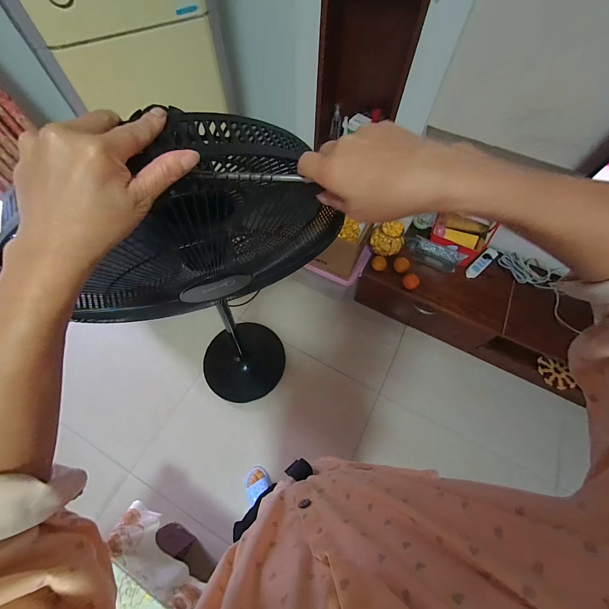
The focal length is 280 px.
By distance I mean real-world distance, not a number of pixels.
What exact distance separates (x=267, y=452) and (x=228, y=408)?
268 millimetres

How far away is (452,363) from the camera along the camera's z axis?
1340 millimetres

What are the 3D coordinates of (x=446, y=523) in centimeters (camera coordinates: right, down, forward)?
(10.8, 16.8, 21.4)

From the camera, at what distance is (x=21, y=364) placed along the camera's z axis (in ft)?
0.57

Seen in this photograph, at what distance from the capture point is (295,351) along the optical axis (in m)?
1.38

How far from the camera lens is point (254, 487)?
1121 mm

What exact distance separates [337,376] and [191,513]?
0.82 metres

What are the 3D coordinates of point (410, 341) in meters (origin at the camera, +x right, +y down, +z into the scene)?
(0.541, 0.190, 1.434)

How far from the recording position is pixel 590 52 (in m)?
0.76

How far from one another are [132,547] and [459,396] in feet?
4.29

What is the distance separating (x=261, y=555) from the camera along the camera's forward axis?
247 millimetres

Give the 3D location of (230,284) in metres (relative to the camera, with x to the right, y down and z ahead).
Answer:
(-0.114, -0.030, 0.431)

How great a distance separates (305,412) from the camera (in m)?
1.33

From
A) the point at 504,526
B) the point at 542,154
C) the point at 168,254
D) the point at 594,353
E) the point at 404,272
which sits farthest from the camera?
the point at 404,272

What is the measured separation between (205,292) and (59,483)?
0.886ft

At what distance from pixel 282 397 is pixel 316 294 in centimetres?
56.3

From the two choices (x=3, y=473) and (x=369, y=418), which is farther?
(x=369, y=418)

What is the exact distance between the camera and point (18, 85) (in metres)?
0.98

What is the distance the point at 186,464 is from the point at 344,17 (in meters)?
1.78

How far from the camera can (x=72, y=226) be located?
0.18m

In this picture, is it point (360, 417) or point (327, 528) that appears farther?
point (360, 417)

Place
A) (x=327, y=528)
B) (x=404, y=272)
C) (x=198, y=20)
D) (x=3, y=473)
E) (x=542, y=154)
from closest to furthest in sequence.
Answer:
(x=3, y=473) → (x=327, y=528) → (x=198, y=20) → (x=542, y=154) → (x=404, y=272)

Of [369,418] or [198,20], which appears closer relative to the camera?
[198,20]
